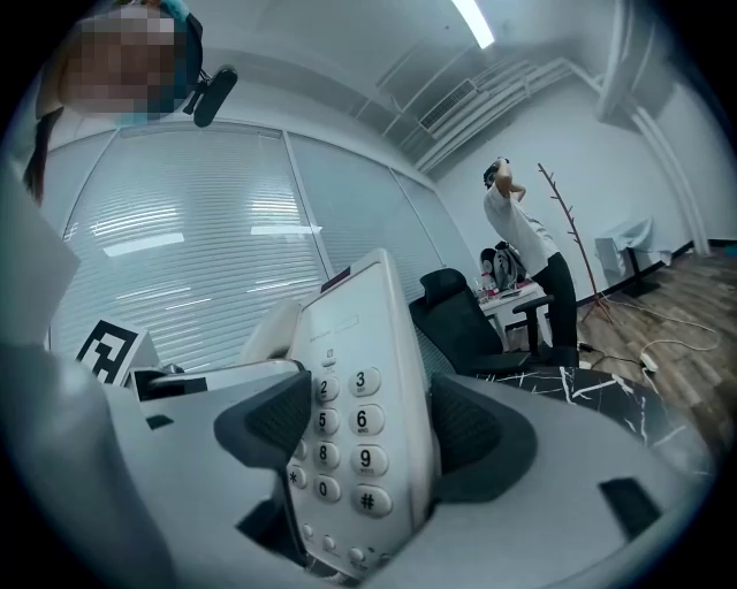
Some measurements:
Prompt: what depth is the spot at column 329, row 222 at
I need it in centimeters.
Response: 82.1 cm

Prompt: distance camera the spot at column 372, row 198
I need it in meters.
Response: 1.148 m

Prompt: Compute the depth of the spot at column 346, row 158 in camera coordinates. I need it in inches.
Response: 46.2 in

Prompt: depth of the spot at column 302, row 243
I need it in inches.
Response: 27.1 in

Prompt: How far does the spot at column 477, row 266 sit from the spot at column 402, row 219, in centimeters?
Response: 144.3 cm

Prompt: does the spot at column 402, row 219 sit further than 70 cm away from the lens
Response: yes

